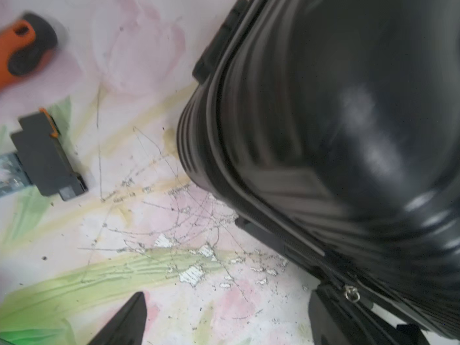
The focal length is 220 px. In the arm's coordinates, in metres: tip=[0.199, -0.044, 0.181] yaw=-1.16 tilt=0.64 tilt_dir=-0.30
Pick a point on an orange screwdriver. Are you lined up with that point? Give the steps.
Orange screwdriver: pixel (15, 53)
Spot straight below the gripper: (163, 228)
Error right in the image ≈ -0.118 m
Error up in the image ≈ 0.146 m
Image right, in the arm's axes = (cos(yaw), sin(yaw)) = (cos(-1.16), sin(-1.16)) = (0.399, -0.917)
Image up, in the arm's axes = (-sin(yaw), cos(yaw)) = (0.917, 0.399)
Move = error right × image right + error up × image up = -0.118 × (0.399, -0.917) + 0.146 × (0.917, 0.399) = (0.087, 0.166) m
Target = tip + move = (0.199, -0.044) + (0.087, 0.166) = (0.286, 0.122) m
Distance to move = √(0.087² + 0.166²) = 0.187 m
Lined up (within 0.02 m)? 0.187 ≥ 0.02, so no
